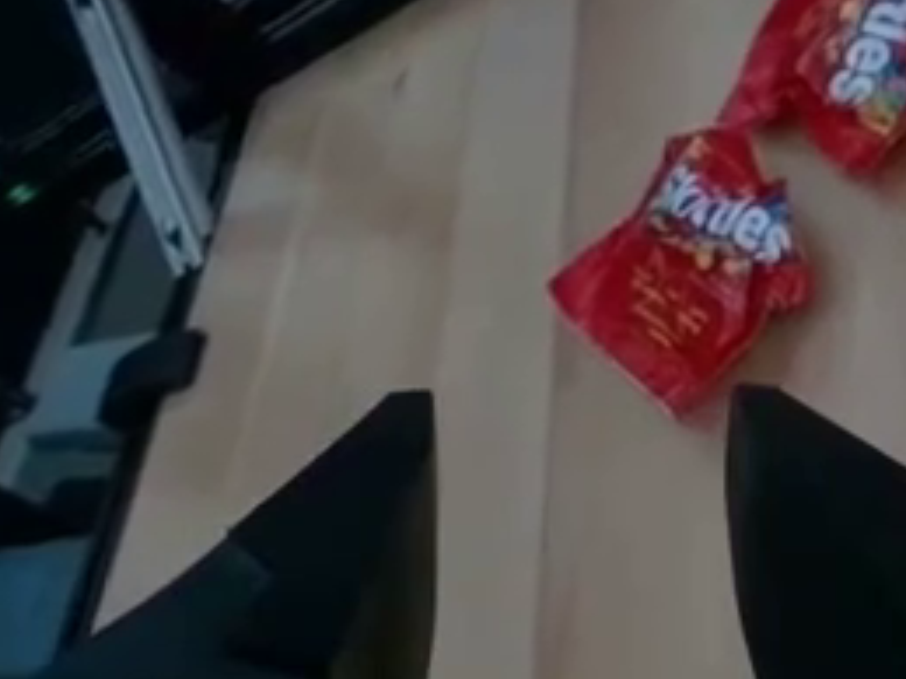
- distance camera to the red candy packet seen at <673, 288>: 0.292 m
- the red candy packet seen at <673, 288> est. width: 0.063 m
